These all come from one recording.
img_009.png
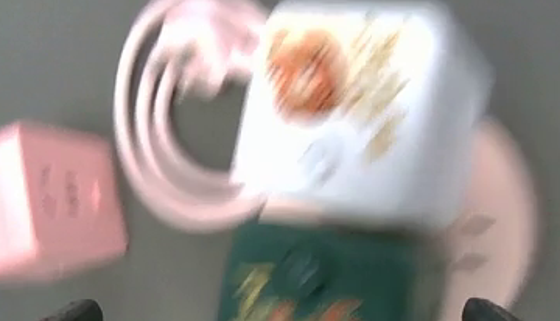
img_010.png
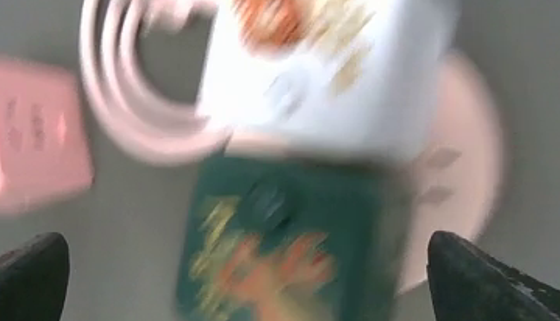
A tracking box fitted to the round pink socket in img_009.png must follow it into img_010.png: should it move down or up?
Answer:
Up.
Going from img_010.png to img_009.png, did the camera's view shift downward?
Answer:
No.
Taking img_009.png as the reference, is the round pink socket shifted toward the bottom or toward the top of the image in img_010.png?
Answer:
Toward the top.
